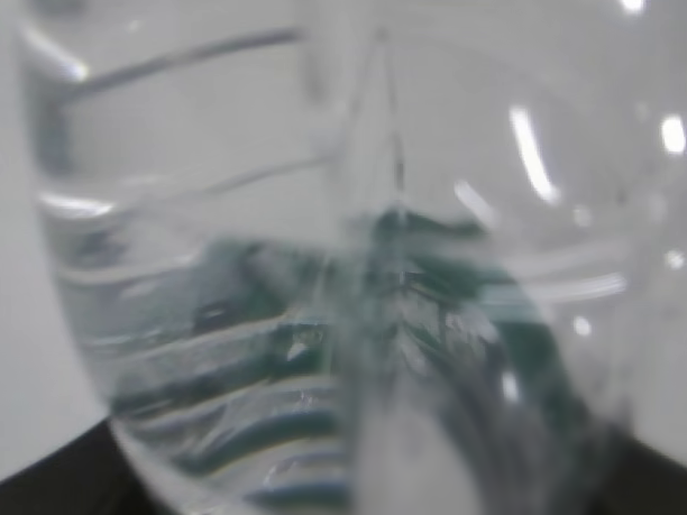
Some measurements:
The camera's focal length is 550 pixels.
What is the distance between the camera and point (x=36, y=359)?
~32.8 centimetres.
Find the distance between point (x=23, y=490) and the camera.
~6.6 centimetres.
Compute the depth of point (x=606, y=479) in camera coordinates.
~6.8 centimetres.
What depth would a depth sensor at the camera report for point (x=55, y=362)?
~34.3 centimetres.
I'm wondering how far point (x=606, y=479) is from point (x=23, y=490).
~6.9 centimetres.
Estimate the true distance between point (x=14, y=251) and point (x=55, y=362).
~7.5 centimetres.
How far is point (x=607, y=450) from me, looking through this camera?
~7.7 centimetres.
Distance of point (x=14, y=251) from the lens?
~30.9 centimetres.
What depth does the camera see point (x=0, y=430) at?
~30.1 centimetres.
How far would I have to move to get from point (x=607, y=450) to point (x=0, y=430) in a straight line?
~32.0 centimetres.
